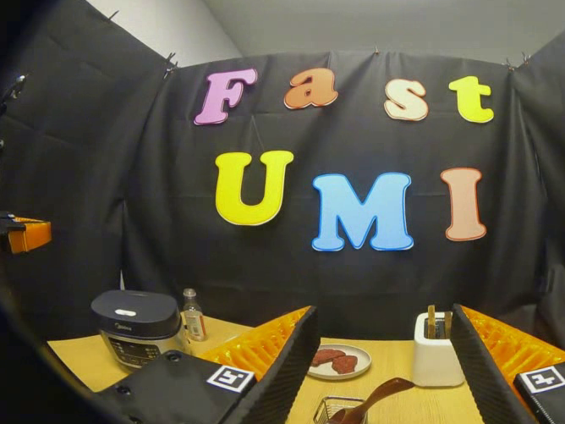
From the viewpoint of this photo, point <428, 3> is 1.504m away.
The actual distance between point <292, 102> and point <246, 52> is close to 2.819m.
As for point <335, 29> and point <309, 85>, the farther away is point <335, 29>.
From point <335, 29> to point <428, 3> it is 1.072m.
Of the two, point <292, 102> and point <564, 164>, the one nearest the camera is point <564, 164>.
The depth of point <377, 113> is 0.999m.
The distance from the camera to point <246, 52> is 3.130m.
